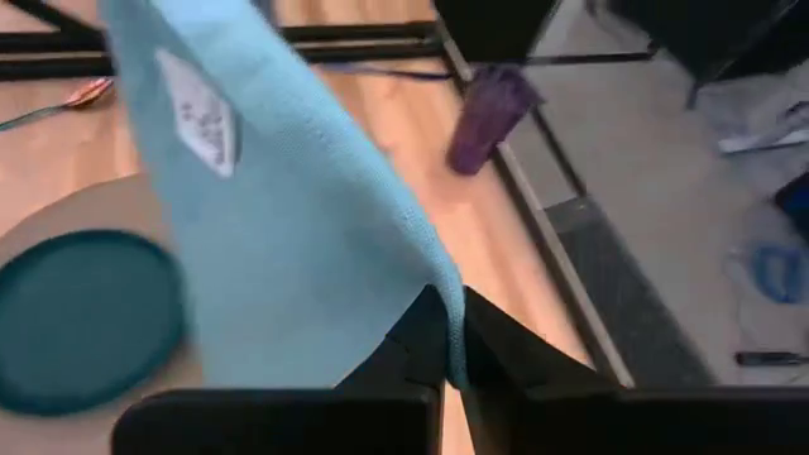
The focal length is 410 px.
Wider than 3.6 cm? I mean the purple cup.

yes

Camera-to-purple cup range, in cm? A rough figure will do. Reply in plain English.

I'd say 54 cm.

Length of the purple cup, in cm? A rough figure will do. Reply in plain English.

I'd put the purple cup at 16 cm.

